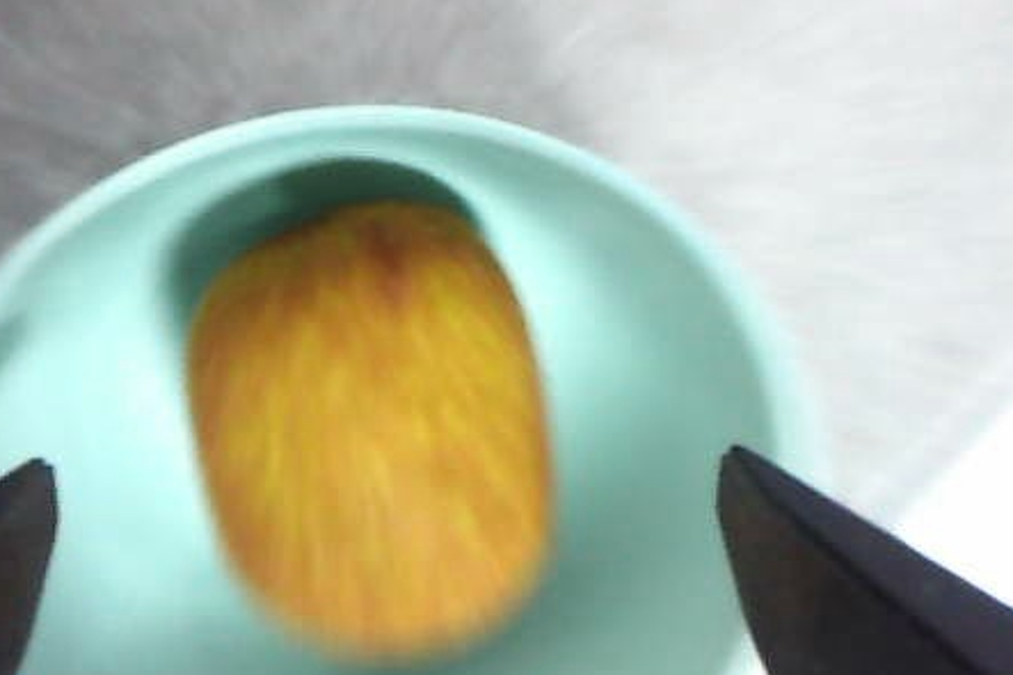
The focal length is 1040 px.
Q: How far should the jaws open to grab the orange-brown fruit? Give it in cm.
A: 5 centimeters
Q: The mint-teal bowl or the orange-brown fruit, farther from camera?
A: the mint-teal bowl
